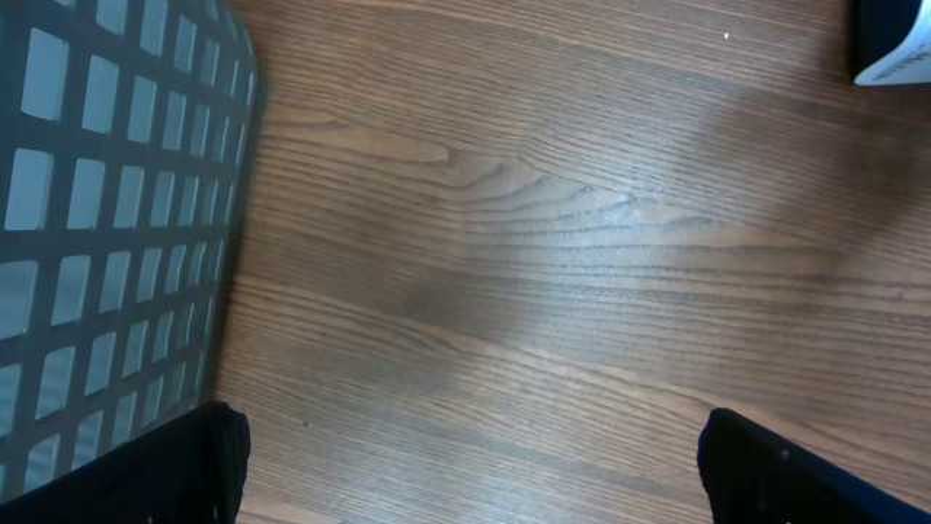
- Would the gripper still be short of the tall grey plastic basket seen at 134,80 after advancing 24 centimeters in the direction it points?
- No.
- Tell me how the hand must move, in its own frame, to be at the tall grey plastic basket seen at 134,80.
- 13.5 centimeters left, 5.5 centimeters up and 13.3 centimeters forward.
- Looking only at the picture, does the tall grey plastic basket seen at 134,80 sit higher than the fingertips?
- Yes.
